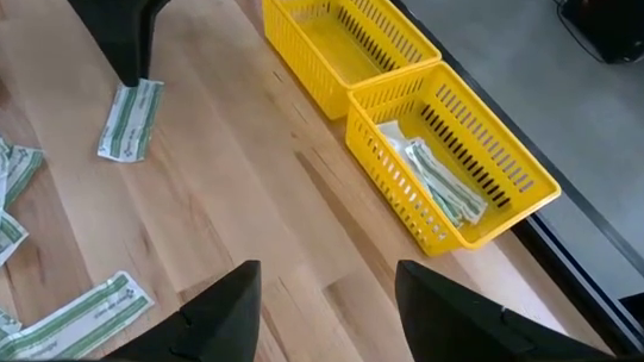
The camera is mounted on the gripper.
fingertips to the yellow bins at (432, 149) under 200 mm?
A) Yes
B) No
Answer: B
